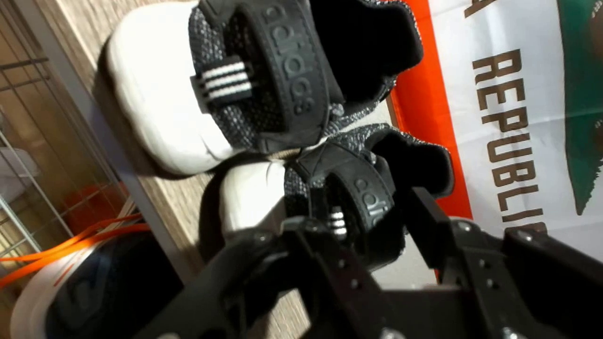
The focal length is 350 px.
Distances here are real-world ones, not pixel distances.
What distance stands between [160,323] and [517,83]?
73.2cm

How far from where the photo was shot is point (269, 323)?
9.37 inches

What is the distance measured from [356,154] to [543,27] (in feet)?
2.00

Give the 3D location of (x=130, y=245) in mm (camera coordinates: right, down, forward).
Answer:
(-150, 65, 298)

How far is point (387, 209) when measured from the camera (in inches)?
6.24

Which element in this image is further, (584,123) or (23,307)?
(584,123)

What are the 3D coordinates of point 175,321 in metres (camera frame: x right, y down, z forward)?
(-0.031, 0.036, 0.082)

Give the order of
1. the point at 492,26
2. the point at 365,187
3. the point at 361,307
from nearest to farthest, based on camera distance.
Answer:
the point at 361,307 → the point at 365,187 → the point at 492,26

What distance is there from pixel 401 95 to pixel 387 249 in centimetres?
64.2

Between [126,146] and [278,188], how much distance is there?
0.08 meters

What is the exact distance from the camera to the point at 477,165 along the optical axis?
0.73m

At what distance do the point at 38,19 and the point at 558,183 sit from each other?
82.6 cm

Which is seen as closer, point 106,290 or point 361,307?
point 361,307

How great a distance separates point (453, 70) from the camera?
669 millimetres

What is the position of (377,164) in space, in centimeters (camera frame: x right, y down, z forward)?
(3.8, -0.3, 18.0)

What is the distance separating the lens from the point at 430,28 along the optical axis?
654 millimetres

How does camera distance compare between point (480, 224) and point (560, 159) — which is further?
point (480, 224)

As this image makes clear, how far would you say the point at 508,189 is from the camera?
0.72m

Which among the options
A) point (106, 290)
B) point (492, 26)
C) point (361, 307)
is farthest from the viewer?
point (492, 26)

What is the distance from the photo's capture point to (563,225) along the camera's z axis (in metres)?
0.72

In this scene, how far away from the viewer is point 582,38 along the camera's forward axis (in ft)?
1.91

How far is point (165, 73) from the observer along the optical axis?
0.14 meters

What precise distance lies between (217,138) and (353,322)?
0.337 feet
